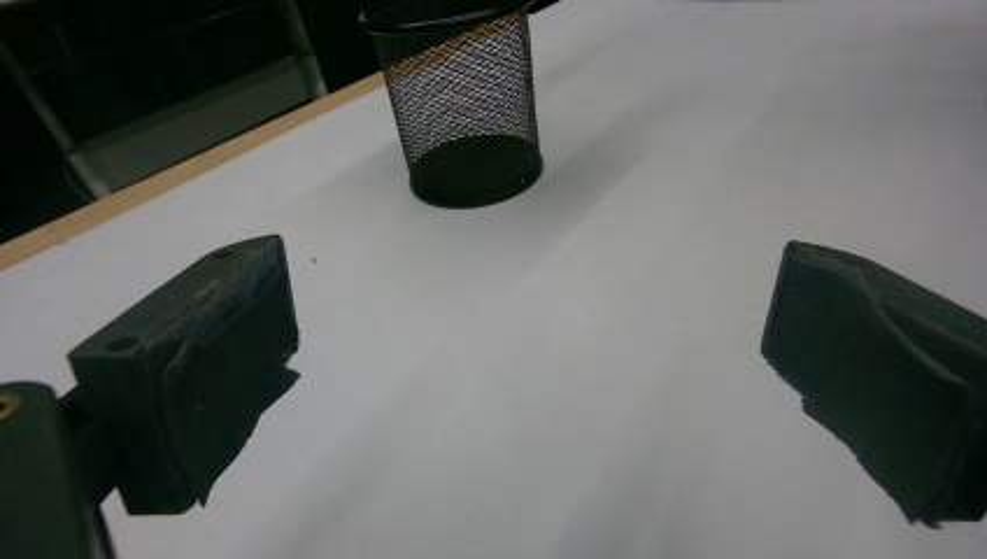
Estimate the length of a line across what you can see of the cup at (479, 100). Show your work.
Physical size: about 7.5 cm
Edge pixels: (392, 105), (534, 97)
Size in the image = sqrt((534 - 392)^2 + (105 - 97)^2) = 142 px
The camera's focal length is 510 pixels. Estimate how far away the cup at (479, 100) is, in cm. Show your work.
Distance from the camera = focal length * physical size / size in the image = 510 * 7.5 / 142 = 26.9 cm
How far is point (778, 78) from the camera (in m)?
0.376
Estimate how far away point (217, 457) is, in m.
0.067
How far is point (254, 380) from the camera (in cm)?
7.5
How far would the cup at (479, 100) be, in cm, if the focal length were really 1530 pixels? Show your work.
Distance from the camera = focal length * physical size / size in the image = 1530 * 7.5 / 142 = 80.8 cm
